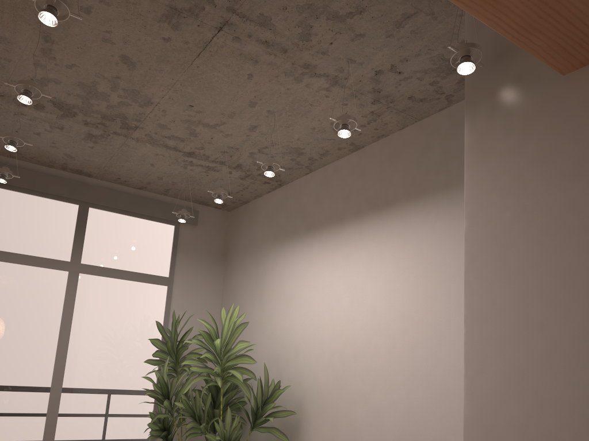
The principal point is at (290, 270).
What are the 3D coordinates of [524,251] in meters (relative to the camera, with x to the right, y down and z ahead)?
(0.91, -0.07, 1.97)

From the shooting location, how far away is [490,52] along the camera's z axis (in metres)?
2.27

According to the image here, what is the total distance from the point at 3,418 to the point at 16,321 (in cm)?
87

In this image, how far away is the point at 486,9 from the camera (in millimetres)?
1631

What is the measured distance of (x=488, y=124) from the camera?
2.21m

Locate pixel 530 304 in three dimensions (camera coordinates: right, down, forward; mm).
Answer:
(904, 132, 1914)

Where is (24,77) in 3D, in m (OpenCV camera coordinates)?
(-1.78, -1.29, 3.40)

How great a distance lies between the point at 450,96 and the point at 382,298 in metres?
1.43

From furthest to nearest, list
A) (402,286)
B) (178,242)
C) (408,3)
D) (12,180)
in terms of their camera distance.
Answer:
(178,242) → (12,180) → (402,286) → (408,3)

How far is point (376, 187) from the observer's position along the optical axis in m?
3.89

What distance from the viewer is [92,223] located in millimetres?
5199

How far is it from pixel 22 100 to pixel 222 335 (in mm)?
2186

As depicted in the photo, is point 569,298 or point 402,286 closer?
point 569,298

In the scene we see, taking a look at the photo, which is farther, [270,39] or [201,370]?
[201,370]

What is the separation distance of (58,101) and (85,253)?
182cm

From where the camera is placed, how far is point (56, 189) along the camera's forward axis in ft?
16.4

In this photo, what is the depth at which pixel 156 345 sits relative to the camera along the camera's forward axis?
194 inches

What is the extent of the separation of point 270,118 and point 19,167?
2736 mm

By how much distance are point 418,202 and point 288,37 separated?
4.58 ft

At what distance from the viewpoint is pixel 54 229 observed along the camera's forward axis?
16.4 ft

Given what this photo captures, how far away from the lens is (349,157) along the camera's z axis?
4241 millimetres

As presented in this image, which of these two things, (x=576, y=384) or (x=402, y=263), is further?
(x=402, y=263)

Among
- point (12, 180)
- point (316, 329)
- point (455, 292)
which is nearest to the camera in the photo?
point (455, 292)
